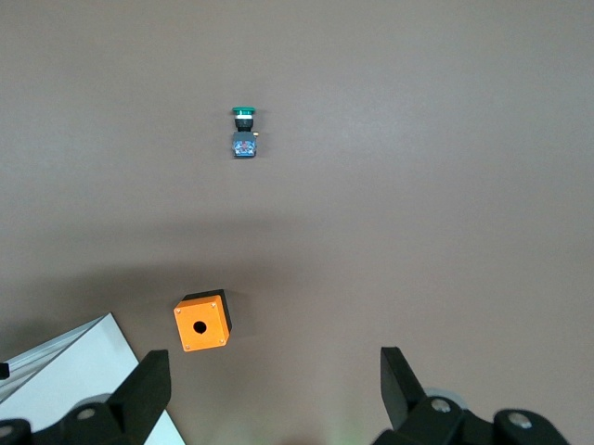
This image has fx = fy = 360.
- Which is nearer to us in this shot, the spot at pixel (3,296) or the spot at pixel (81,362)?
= spot at pixel (81,362)
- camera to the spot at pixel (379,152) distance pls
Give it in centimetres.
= 60.8
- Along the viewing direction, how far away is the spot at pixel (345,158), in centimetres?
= 61.0
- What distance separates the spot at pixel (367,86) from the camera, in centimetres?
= 59.0
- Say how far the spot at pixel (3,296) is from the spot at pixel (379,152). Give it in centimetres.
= 71.8
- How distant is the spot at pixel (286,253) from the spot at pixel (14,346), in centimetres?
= 53.5
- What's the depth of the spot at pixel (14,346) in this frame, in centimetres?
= 66.0
